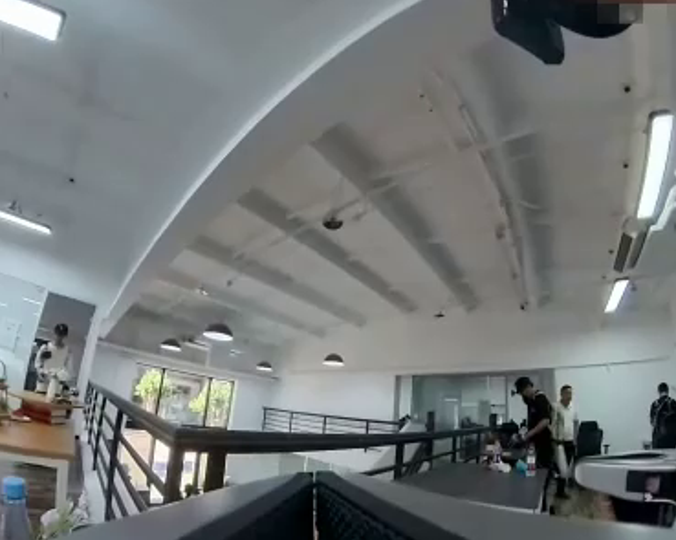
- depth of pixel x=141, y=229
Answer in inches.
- 168.3 inches
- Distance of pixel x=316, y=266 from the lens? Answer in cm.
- 546.3 centimetres
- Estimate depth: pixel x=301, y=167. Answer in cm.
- 335.2 centimetres
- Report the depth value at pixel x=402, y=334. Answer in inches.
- 272.7 inches
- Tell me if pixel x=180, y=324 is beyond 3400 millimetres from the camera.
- Yes
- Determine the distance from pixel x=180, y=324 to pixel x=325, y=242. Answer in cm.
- 466.7 centimetres
